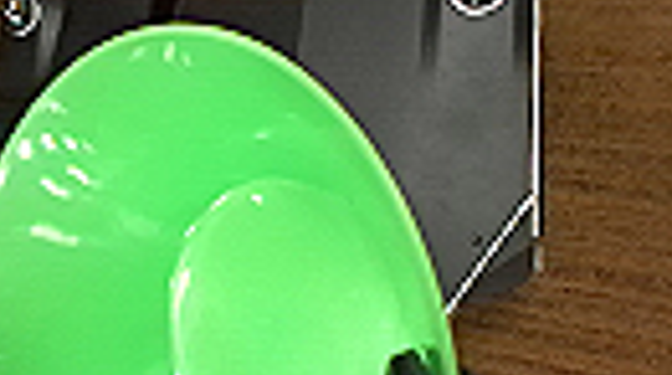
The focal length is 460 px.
**Need depth of the spot at [336, 146] from the camera. In centimeters, please.**
13.6 cm

**Say the depth of the spot at [2, 223]. In centimeters, please.**
17.5 cm

**I'd like the distance from the camera to the light green bowl near [207, 264]. In centimeters, please.**
18.5 cm

**Distance of the spot at [438, 84] from the lens? In centimeters, please.**
42.2 cm

**Which is the more distant of the spot at [489, 64] and the spot at [207, 156]?**
The spot at [489, 64]

**From the camera's point of view, is the spot at [7, 17] or the spot at [387, 192] farther away?**
The spot at [7, 17]

